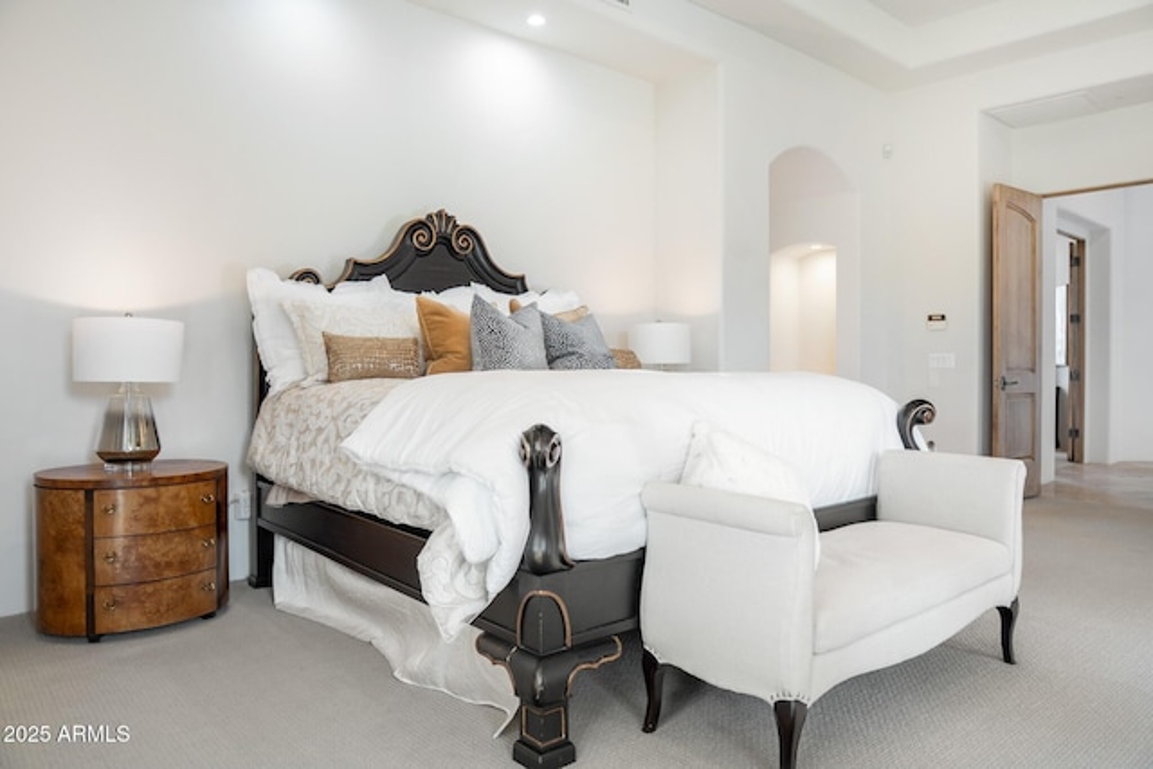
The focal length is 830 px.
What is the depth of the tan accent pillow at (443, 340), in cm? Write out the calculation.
Opposite edges: (424, 295), (431, 375)
Physical size ≈ 34.3 cm
Size in the image = sqrt((431 - 424)^2 + (375 - 295)^2) = 80 px
Depth = focal length * physical size / size in the image = 830 * 34.3 / 80 = 355.9 cm
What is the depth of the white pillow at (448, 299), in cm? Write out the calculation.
Opposite edges: (423, 292), (470, 311)
Physical size ≈ 25.2 cm
Size in the image = sqrt((470 - 423)^2 + (311 - 292)^2) = 51 px
Depth = focal length * physical size / size in the image = 830 * 25.2 / 51 = 410.1 cm
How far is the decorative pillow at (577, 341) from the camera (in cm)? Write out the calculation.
Opposite edges: (545, 356), (613, 356)
Physical size ≈ 29.3 cm
Size in the image = 613 - 545 = 68 px
Depth = focal length * physical size / size in the image = 830 * 29.3 / 68 = 357.6 cm
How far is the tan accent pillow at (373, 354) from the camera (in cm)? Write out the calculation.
Opposite edges: (326, 358), (422, 352)
Physical size ≈ 38.9 cm
Size in the image = sqrt((422 - 326)^2 + (358 - 352)^2) = 96 px
Depth = focal length * physical size / size in the image = 830 * 38.9 / 96 = 336.3 cm
